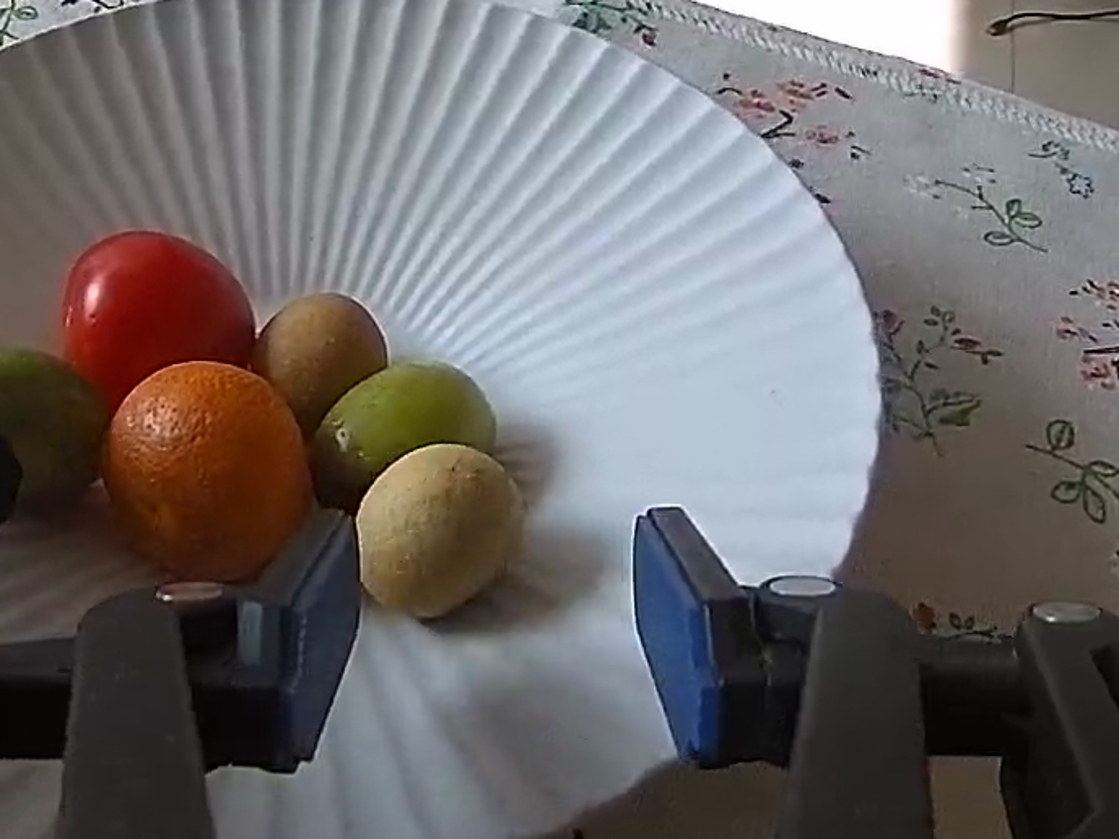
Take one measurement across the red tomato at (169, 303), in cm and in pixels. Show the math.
Physical size ~ 3.5 cm
Edges: (63, 338), (238, 281)
Size in pixels = sqrt((238 - 63)**2 + (338 - 281)**2) = 184 px
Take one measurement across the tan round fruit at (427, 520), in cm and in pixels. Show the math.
Physical size ~ 2.3 cm
Edges: (387, 471), (484, 589)
Size in pixels = sqrt((484 - 387)**2 + (589 - 471)**2) = 153 px
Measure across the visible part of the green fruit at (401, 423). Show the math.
Physical size ~ 3.1 cm
Edges: (313, 459), (480, 393)
Size in pixels = sqrt((480 - 313)**2 + (459 - 393)**2) = 180 px
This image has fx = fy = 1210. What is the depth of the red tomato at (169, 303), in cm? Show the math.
Depth = focal length * physical size / size in pixels = 1210 * 3.5 / 184 = 23.0 cm
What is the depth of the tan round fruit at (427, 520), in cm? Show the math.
Depth = focal length * physical size / size in pixels = 1210 * 2.3 / 153 = 18.2 cm
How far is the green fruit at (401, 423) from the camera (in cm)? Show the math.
Depth = focal length * physical size / size in pixels = 1210 * 3.1 / 180 = 20.8 cm
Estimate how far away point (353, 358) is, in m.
0.22
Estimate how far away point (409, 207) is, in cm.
26.0
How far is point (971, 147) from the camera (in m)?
0.32
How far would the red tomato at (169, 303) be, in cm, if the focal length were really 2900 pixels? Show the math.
Depth = focal length * physical size / size in pixels = 2900 * 3.5 / 184 = 55.2 cm
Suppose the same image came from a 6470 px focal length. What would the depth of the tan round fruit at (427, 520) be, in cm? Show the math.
Depth = focal length * physical size / size in pixels = 6470 * 2.3 / 153 = 97.3 cm
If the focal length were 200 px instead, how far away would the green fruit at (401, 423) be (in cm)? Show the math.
Depth = focal length * physical size / size in pixels = 200 * 3.1 / 180 = 3.4 cm
